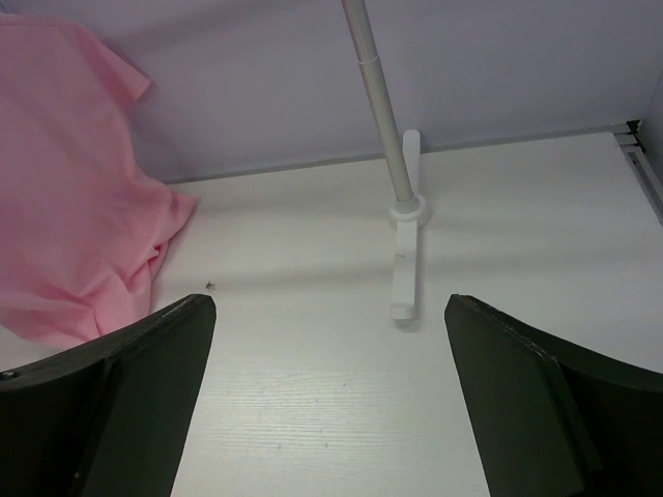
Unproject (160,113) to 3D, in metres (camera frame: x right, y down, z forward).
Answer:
(-0.312, -0.248, 0.753)

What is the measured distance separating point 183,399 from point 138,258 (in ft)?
1.971

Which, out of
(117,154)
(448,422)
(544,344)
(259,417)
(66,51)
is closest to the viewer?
(544,344)

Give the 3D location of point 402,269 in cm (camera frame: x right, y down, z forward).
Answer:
(9.8, 3.0, 53.6)

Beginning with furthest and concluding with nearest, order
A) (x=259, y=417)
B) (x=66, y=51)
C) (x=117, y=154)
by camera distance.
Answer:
(x=117, y=154) > (x=66, y=51) > (x=259, y=417)

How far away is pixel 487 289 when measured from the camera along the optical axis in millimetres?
506

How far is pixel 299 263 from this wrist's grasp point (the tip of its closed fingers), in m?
0.465

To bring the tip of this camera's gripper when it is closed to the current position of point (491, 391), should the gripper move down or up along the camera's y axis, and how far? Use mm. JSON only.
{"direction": "down", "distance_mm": 18}

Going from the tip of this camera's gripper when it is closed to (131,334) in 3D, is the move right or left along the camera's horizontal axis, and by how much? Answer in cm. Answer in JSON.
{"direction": "left", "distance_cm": 4.9}

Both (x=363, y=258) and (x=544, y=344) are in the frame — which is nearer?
(x=544, y=344)

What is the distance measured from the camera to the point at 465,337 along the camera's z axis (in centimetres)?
12.8

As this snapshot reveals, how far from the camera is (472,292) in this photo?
50.8 cm

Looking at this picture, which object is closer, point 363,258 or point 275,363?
point 275,363

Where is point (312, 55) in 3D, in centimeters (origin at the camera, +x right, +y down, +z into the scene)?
(-2.4, -29.8, 63.3)

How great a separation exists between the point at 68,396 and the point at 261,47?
65.9cm

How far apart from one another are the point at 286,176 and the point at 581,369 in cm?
71.1

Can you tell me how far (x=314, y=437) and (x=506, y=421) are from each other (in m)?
0.388

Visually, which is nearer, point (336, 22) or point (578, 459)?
point (578, 459)

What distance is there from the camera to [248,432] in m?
0.466

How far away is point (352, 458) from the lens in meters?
0.422

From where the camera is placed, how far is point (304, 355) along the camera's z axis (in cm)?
51.2

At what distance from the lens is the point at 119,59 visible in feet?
2.203

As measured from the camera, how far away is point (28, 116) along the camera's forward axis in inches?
22.32

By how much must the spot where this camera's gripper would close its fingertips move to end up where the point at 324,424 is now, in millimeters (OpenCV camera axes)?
(-4, 176, 303)

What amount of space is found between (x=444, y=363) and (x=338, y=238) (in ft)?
0.814

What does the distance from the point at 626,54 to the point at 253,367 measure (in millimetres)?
669

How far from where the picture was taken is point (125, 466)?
8.8 cm
